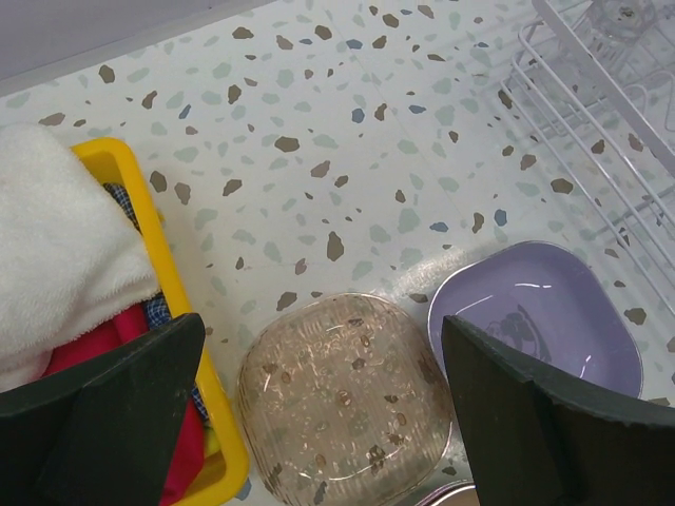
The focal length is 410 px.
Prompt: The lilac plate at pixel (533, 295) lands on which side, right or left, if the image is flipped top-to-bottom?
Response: right

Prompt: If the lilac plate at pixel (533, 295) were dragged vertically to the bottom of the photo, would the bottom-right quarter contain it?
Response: yes

